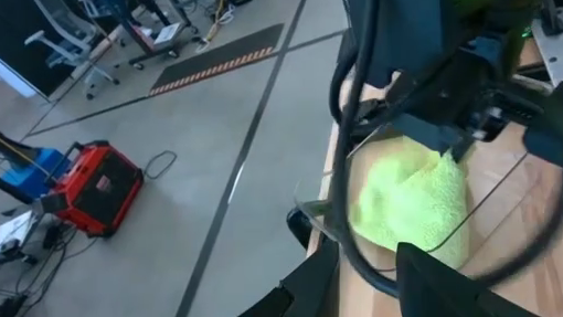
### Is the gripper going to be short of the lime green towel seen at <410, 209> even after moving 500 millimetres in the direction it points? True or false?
False

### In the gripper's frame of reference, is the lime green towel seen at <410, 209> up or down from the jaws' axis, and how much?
Down 90 millimetres

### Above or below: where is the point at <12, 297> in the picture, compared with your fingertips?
Below

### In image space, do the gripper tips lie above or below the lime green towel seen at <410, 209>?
Below

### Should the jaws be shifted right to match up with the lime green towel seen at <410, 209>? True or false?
True

